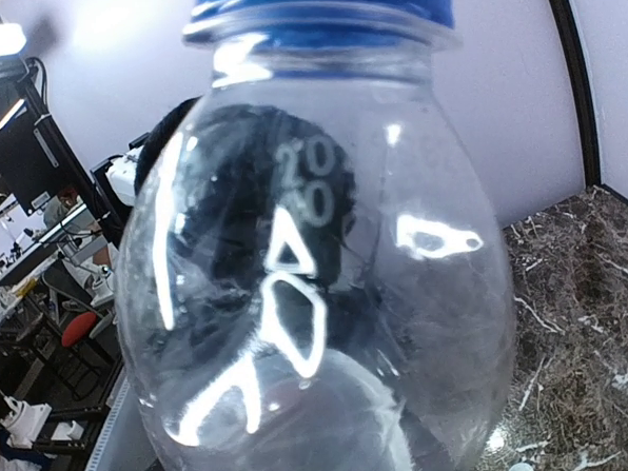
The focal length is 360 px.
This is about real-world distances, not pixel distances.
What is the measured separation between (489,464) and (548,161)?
740 mm

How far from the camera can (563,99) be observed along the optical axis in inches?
22.60

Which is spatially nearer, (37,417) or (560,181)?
(560,181)

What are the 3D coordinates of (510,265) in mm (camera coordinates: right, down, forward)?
(346, 52, 572)

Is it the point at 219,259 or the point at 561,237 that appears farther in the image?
the point at 561,237

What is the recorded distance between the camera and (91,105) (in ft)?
1.89

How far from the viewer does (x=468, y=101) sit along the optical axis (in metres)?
0.58

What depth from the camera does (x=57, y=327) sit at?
8.168 feet

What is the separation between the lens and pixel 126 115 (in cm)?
59.0

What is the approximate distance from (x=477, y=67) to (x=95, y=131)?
0.73 metres

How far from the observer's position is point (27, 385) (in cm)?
217.5

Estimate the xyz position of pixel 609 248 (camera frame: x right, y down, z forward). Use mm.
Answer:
(501, 23, 472)

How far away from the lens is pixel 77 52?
52.2 centimetres

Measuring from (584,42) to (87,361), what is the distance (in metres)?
3.27

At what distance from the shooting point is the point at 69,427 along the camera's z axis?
686mm

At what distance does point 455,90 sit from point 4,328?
3406 mm

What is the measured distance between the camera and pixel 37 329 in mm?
2044

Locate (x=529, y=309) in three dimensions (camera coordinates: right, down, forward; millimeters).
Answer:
(330, 113, 479)

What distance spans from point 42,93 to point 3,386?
9.904ft

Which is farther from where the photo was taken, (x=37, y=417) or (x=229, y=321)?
(x=37, y=417)

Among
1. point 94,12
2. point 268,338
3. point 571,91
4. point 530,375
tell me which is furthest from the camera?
point 571,91

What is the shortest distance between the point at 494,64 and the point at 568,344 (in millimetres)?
482

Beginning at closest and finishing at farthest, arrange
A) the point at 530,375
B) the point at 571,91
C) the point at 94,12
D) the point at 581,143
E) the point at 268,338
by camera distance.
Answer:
1. the point at 268,338
2. the point at 530,375
3. the point at 94,12
4. the point at 571,91
5. the point at 581,143
